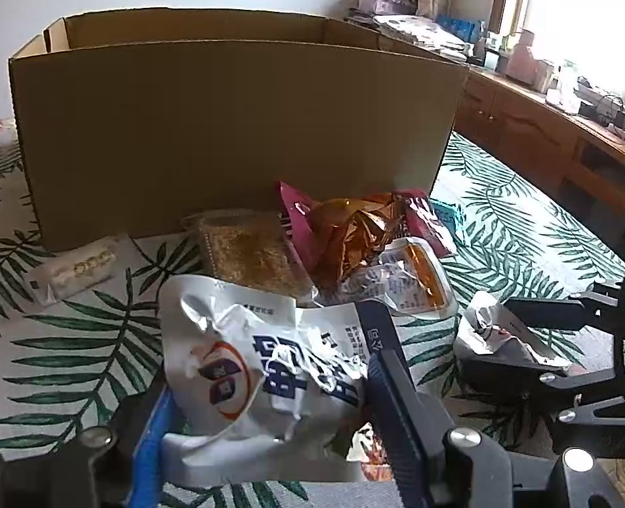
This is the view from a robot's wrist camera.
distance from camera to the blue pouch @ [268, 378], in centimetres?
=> 9.5
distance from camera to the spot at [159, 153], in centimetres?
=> 20.6
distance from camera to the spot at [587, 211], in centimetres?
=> 109.3
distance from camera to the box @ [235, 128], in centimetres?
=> 21.8
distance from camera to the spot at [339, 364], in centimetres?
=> 11.7
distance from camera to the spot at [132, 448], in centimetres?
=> 7.0
